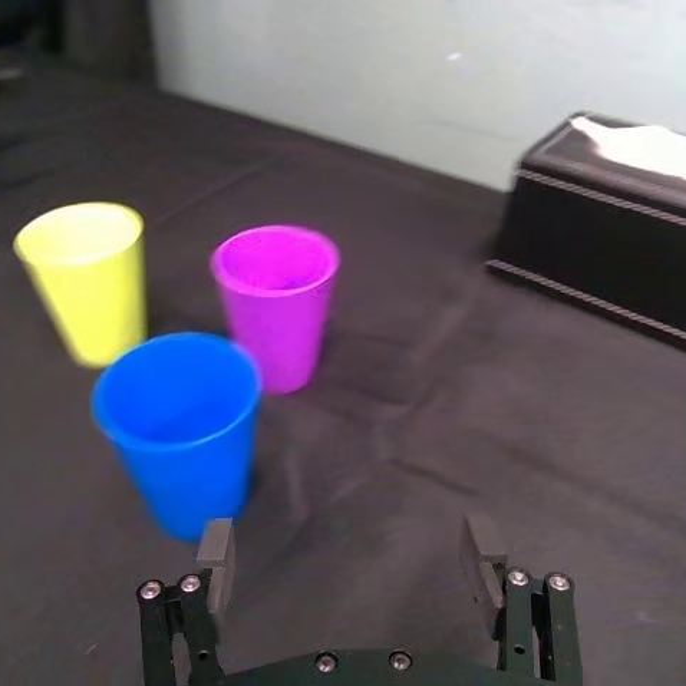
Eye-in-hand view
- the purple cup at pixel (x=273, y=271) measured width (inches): 2.3
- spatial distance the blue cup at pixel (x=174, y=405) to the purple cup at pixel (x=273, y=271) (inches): 4.3
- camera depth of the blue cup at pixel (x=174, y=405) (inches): 10.5
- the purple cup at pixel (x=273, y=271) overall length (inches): 3.6
